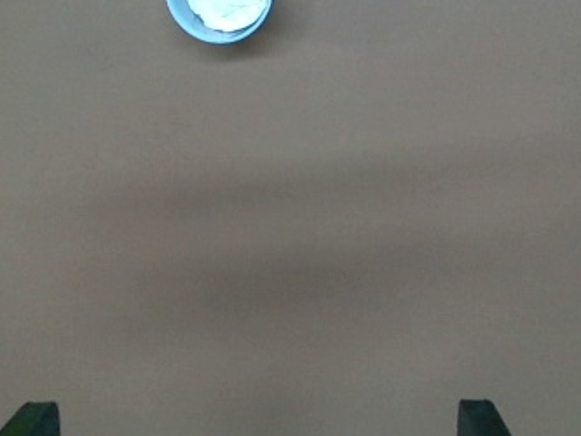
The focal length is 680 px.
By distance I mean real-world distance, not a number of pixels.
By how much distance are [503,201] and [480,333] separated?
0.446ft

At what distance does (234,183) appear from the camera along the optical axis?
63.1 cm

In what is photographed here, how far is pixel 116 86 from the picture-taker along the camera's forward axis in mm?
605

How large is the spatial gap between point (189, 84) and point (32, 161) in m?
0.17

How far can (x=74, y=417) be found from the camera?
2.326 feet

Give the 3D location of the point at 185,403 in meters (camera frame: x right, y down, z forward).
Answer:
(-0.105, 0.186, 0.701)

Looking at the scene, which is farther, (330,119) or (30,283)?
(30,283)

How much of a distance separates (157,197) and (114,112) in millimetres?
88

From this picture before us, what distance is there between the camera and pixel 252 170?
62.6 centimetres

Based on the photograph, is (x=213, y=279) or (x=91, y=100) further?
(x=213, y=279)

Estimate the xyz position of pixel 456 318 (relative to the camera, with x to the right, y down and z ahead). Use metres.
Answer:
(0.162, 0.097, 0.666)

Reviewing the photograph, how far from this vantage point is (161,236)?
0.65 metres

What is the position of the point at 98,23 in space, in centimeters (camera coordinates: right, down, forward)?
(-17.0, -17.2, 58.9)

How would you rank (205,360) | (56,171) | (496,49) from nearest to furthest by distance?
1. (496,49)
2. (56,171)
3. (205,360)

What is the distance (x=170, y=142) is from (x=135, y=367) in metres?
0.23

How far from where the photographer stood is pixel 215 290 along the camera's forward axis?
26.09 inches

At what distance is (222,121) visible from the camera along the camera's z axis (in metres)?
0.61

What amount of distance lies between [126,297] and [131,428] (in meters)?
0.14

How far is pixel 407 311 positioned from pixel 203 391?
0.721ft

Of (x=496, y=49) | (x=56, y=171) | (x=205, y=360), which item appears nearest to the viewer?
(x=496, y=49)

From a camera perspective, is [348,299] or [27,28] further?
[348,299]

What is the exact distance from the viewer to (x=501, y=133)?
61.1 centimetres

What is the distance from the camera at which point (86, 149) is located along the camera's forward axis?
0.62 m
